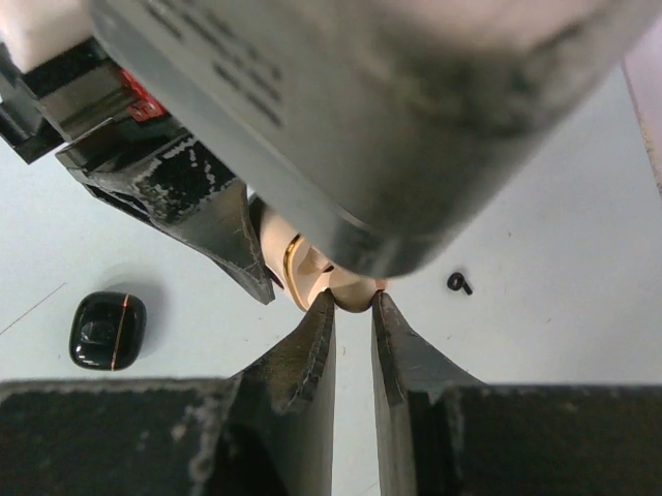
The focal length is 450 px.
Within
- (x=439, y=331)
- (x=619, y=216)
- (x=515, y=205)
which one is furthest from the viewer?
(x=619, y=216)

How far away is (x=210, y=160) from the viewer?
0.07 m

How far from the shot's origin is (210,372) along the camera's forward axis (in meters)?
0.35

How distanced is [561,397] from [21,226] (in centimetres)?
36.0

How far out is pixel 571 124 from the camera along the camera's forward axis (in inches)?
19.23

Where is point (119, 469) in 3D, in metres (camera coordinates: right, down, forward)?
(-0.015, 0.015, 0.032)

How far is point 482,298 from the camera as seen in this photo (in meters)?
0.44

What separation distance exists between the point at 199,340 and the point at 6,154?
182mm

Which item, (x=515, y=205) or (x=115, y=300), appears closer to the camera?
(x=115, y=300)

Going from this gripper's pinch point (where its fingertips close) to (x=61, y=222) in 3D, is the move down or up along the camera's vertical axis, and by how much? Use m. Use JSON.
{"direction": "up", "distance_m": 0.035}

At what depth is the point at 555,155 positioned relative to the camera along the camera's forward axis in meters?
0.48

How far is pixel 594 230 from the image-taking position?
49.3 cm

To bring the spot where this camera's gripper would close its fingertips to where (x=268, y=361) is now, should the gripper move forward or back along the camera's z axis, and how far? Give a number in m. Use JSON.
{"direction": "back", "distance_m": 0.059}

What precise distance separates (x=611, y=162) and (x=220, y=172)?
0.57 metres

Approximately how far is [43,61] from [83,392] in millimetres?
50

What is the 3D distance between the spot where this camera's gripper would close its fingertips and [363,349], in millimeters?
252

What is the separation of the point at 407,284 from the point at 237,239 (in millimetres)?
299

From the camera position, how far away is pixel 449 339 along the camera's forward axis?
1.379ft

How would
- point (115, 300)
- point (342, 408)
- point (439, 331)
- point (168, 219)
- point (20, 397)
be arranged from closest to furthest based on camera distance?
1. point (20, 397)
2. point (168, 219)
3. point (115, 300)
4. point (342, 408)
5. point (439, 331)

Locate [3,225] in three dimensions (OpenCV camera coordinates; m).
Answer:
(-0.219, -0.015, 0.308)

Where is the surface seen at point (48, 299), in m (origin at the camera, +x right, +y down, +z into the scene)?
(-0.194, 0.035, 0.314)

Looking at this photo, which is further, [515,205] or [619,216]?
[619,216]

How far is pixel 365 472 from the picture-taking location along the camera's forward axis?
38.5cm

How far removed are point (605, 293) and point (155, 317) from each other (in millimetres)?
475

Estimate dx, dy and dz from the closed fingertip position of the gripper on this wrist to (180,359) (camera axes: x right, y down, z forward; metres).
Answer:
(-0.121, 0.066, 0.192)

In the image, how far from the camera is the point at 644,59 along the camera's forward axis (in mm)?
516

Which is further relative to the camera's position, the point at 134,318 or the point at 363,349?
the point at 363,349
